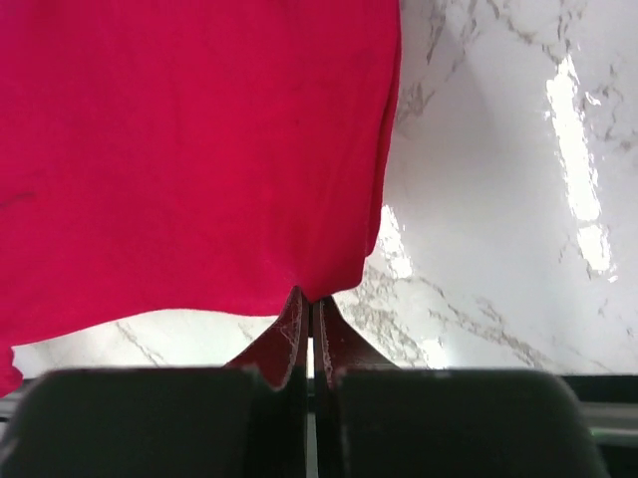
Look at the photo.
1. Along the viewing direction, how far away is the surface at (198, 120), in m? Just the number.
0.216
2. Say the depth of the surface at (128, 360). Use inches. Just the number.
15.7
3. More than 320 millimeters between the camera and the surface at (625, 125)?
no
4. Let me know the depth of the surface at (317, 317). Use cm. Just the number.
11.0
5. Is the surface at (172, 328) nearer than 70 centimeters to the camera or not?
yes
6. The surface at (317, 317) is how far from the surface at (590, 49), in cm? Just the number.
14.3
